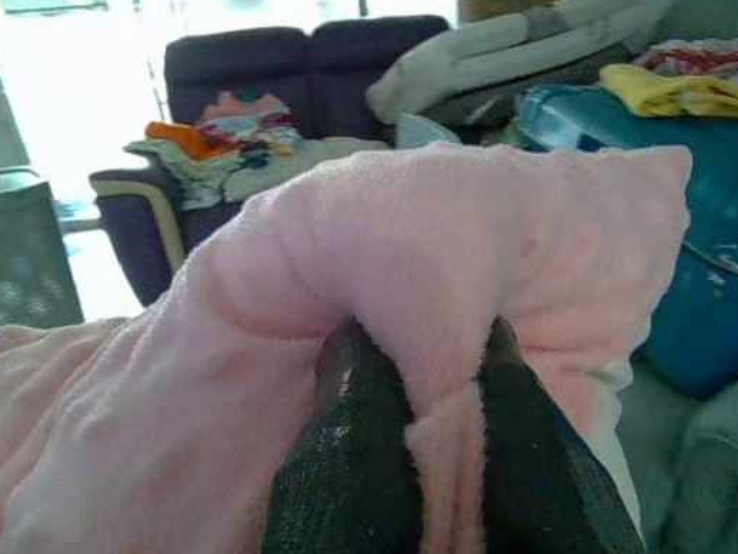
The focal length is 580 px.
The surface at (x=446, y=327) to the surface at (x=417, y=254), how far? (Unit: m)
~0.011 meters

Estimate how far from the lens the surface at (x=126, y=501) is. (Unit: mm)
The depth is 87 millimeters.

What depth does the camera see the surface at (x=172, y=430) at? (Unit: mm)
About 93 millimeters from the camera.

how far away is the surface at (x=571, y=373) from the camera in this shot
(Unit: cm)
Maybe 12.1 centimeters.

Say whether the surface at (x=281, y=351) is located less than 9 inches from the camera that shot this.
yes

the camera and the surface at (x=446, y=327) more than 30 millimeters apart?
yes

